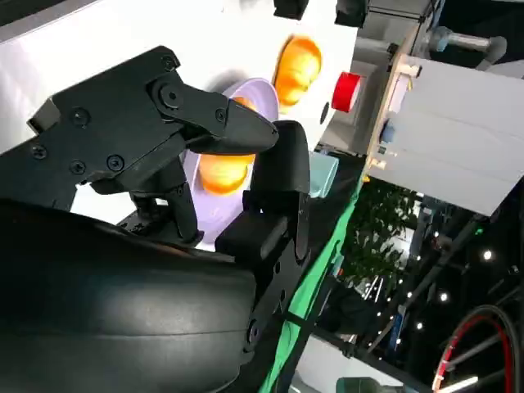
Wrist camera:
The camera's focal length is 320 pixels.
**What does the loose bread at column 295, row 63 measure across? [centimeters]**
Close to 5.8 centimeters.

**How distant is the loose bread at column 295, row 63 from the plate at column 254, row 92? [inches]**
It's about 3.8 inches.

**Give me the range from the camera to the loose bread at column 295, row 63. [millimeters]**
About 419 millimeters from the camera.

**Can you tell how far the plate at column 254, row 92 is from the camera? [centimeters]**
Close to 36.1 centimeters.

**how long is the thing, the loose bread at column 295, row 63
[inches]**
Around 3.8 inches, longest side.

